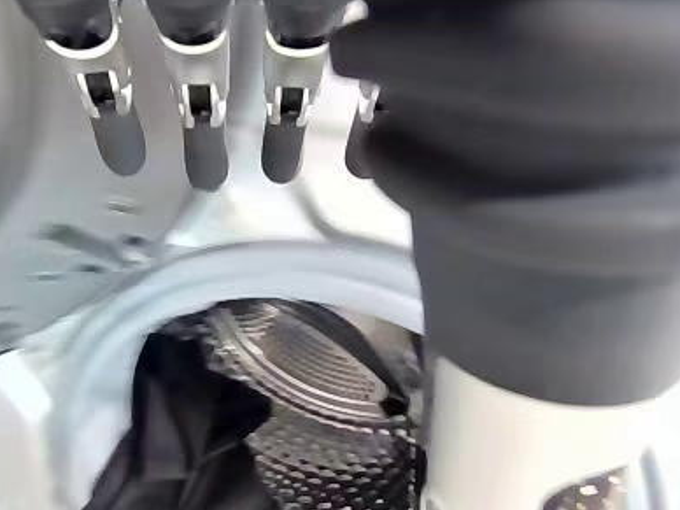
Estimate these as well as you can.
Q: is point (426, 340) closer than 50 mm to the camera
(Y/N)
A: N.
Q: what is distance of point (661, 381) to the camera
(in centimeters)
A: 7.7 cm.
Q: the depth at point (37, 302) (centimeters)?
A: 26.1 cm.
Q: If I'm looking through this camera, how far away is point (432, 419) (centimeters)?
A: 9.9 cm.
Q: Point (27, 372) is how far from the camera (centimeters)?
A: 29.5 cm.
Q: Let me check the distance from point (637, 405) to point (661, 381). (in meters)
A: 0.005 m.
